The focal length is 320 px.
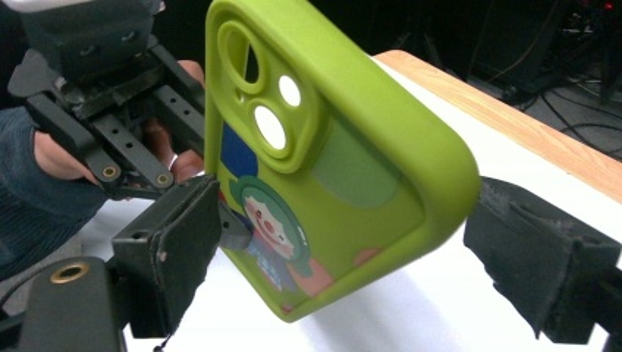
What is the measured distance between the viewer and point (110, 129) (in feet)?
0.459

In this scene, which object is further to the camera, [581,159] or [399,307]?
[581,159]

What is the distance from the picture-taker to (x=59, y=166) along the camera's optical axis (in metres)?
0.189

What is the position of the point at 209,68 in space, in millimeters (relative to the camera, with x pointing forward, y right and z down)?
(73, -23, -25)

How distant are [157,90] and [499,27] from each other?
1.630m

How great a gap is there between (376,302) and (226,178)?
0.210 meters

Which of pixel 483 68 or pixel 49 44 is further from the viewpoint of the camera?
pixel 483 68

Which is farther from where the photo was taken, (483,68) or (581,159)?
(483,68)

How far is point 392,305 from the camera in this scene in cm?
26.8

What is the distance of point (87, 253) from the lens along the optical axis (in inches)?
12.61

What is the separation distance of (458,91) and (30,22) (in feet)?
1.802

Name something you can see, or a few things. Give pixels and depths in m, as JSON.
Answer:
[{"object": "case", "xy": [323, 169], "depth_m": 0.067}]

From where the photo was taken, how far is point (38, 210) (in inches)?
8.75

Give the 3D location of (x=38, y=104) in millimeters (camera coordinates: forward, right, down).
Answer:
(127, -109, -28)

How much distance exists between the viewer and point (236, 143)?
0.290ft

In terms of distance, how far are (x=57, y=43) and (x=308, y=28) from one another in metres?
0.100

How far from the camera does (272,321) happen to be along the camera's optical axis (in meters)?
0.263

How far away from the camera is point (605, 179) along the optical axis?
1.240 ft
